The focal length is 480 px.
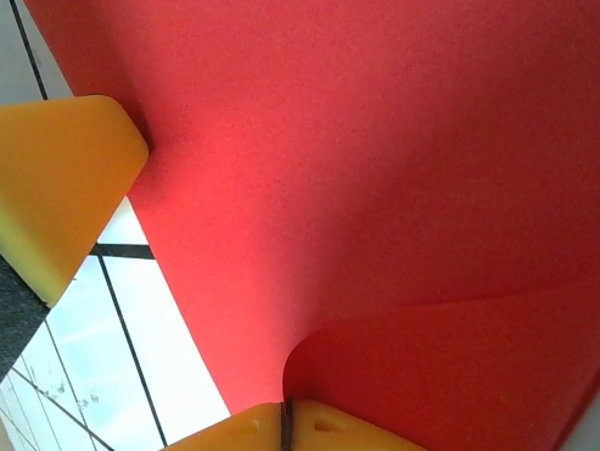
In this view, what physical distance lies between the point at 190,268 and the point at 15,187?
42 mm

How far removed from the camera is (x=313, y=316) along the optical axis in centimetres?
8.2

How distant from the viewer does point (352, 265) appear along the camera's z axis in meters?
0.072

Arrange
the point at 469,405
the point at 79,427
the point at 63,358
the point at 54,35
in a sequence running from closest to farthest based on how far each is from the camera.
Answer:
the point at 469,405
the point at 54,35
the point at 63,358
the point at 79,427

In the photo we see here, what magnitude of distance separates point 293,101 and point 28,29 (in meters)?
0.099

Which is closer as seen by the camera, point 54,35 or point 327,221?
point 327,221

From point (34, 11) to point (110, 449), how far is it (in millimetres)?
187

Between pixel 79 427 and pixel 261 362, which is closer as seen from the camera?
pixel 261 362

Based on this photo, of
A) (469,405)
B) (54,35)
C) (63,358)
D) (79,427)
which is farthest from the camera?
(79,427)

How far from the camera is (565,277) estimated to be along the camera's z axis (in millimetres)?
52

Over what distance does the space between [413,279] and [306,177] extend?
0.071 ft

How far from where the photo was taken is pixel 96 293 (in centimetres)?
15.8

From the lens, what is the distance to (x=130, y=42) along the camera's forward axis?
0.095 m

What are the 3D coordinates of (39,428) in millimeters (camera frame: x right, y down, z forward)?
(-203, 158, 355)

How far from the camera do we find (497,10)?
5.0 centimetres

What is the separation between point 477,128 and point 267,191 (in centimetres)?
3.7

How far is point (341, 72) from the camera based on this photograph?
0.064m

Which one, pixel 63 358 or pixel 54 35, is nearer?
pixel 54 35

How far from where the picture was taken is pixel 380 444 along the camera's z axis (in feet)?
0.233

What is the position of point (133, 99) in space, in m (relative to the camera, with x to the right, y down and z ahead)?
(-0.035, -0.027, 0.101)

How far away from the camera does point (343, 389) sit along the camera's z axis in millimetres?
80

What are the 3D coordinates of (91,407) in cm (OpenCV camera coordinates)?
(-9.7, 8.5, 21.5)
